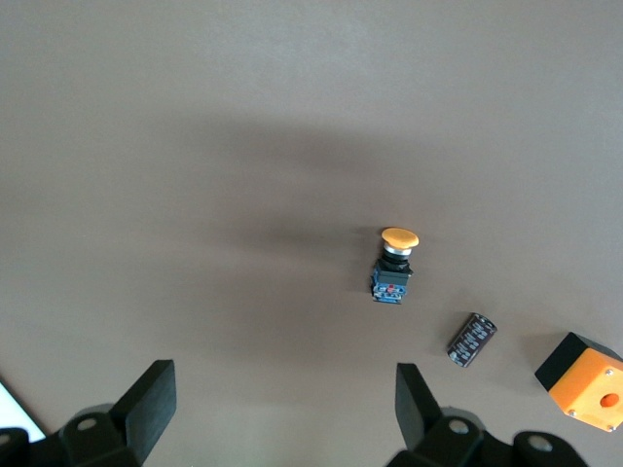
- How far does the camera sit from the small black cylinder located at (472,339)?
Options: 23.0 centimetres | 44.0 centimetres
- 44.0 centimetres
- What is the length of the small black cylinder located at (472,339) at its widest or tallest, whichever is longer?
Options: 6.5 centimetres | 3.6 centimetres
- 6.5 centimetres
